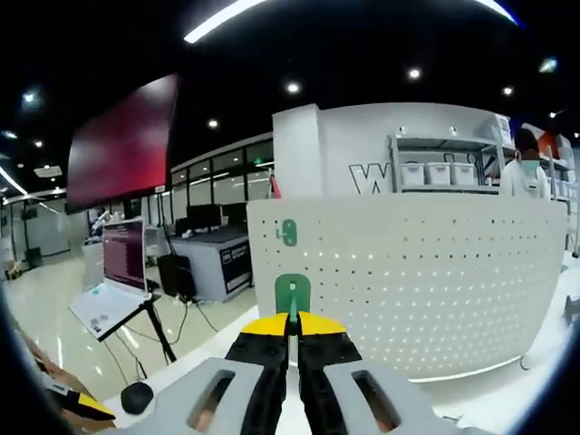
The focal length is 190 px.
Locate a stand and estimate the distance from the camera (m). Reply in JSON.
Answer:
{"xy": [157, 328], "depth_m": 0.556}

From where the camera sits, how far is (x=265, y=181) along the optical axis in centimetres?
365.9

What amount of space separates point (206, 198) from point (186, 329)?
3.486 metres

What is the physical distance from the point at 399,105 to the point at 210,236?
3.307m

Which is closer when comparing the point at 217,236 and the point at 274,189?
the point at 217,236

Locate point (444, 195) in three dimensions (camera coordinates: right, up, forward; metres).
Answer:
(0.210, 0.040, 0.203)

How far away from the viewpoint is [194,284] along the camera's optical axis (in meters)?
2.228

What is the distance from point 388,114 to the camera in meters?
2.200

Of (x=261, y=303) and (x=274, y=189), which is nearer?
(x=261, y=303)

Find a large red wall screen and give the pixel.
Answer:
(121, 144)

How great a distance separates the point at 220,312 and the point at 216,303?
0.783ft

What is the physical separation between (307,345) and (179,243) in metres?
2.668

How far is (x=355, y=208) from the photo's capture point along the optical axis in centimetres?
26.5

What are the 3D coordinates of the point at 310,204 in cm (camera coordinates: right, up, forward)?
(2.7, 3.1, 29.4)

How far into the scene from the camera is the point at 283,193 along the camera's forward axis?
8.962ft

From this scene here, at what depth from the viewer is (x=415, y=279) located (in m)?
0.234

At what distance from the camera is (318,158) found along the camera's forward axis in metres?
2.465

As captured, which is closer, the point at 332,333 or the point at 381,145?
the point at 332,333

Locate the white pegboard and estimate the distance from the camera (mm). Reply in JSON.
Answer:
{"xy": [426, 290], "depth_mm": 227}

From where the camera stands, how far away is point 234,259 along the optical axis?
2.253m
